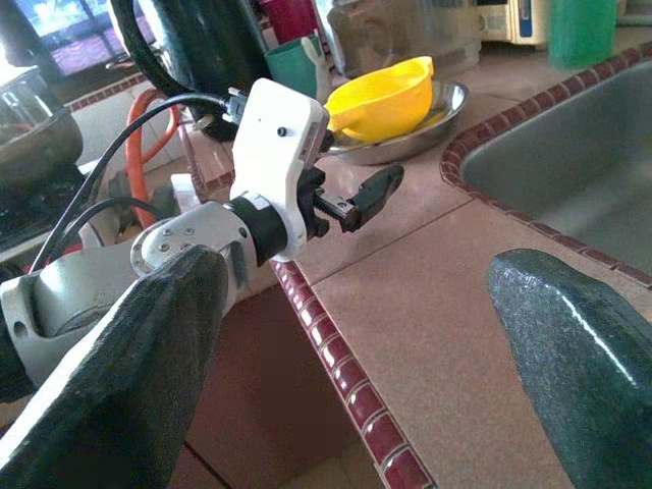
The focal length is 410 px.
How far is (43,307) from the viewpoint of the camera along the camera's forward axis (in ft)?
0.66

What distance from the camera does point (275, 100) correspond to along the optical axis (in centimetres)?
23.8

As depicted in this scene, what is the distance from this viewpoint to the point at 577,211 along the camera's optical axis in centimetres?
46.4

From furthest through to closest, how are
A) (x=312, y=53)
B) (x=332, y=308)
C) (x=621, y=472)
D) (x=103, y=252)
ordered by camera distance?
(x=312, y=53) → (x=332, y=308) → (x=103, y=252) → (x=621, y=472)

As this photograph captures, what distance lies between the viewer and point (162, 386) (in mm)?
66

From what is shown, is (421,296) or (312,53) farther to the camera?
(312,53)

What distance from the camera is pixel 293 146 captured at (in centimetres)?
23.7

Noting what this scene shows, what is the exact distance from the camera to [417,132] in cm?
36.6

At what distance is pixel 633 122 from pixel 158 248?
500mm

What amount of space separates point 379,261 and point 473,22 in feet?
1.33

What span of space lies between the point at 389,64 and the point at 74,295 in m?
0.51

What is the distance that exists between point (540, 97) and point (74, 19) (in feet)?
3.46

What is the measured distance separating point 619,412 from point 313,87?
1.865 feet

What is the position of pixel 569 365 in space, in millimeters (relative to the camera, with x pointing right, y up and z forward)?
(43, -22, 71)

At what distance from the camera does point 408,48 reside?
1.872 ft

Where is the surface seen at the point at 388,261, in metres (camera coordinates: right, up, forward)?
(0.044, -0.014, 0.281)

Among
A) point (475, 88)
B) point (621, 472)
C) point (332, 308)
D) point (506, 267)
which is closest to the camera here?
point (621, 472)

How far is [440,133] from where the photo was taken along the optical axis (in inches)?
14.81

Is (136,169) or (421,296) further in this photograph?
(136,169)

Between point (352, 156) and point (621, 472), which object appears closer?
point (621, 472)

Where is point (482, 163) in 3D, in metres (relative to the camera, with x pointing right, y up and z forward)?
(0.153, 0.074, 0.395)

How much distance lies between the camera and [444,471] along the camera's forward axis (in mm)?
164

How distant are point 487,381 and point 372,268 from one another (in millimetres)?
112
